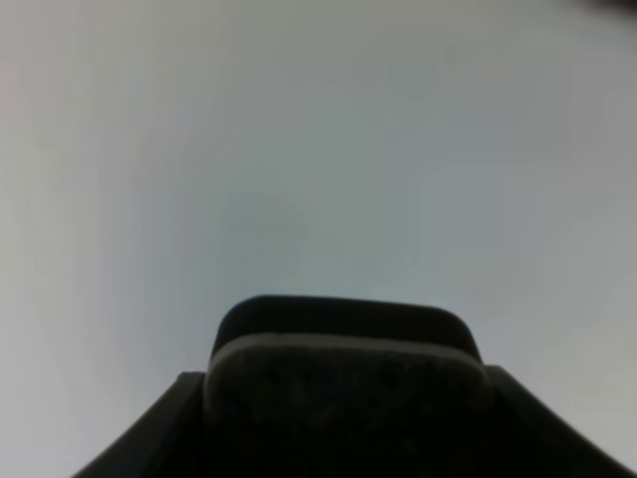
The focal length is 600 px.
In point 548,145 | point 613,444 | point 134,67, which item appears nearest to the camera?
point 134,67

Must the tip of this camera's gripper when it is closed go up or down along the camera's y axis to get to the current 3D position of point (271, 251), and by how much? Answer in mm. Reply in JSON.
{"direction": "up", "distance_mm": 27}

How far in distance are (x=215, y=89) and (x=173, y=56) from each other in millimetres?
16

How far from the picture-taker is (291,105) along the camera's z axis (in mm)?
206

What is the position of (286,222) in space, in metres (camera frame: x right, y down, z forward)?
(-0.014, -0.007, 0.217)

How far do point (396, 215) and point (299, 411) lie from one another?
5.61 inches

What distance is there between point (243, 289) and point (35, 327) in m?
0.071

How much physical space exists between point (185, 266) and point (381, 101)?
9.0 cm

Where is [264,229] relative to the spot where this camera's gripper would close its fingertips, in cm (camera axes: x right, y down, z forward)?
(-2.5, -3.5, 9.2)

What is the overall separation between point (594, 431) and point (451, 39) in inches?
6.96

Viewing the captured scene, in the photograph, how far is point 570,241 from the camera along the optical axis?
0.789 feet

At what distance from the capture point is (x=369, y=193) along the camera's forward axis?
0.220 meters

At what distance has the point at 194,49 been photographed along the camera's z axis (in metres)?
0.195

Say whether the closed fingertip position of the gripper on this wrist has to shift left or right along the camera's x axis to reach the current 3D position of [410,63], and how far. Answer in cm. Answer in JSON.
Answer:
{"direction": "right", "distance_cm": 2.6}

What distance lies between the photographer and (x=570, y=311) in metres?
0.248

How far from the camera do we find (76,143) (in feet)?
0.646

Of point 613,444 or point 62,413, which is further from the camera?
point 613,444

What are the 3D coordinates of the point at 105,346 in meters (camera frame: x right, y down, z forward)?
(-0.077, 0.036, 0.215)

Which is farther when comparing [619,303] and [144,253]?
[619,303]

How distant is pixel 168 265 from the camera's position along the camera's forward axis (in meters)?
0.213

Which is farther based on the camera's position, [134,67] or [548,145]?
[548,145]

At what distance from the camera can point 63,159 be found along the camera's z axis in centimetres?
19.8

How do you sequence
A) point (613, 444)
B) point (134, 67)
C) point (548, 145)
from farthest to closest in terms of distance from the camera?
point (613, 444) → point (548, 145) → point (134, 67)

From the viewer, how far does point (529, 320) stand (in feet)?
0.806

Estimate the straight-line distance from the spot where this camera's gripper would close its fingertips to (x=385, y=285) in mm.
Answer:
109

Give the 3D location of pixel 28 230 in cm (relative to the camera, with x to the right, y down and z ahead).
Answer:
(-9.8, -0.4, 20.1)

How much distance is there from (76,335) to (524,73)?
0.183m
